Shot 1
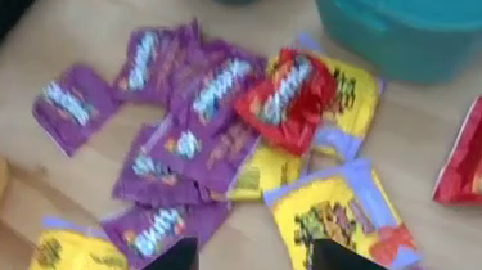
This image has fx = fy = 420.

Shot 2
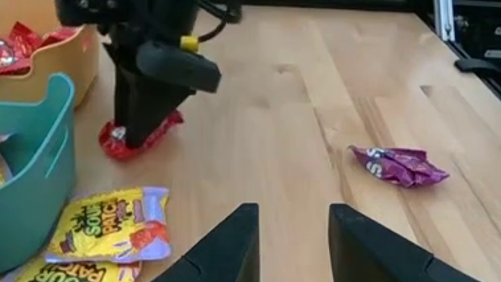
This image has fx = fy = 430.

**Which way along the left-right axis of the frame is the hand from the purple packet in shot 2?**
Left

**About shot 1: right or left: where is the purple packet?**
Left

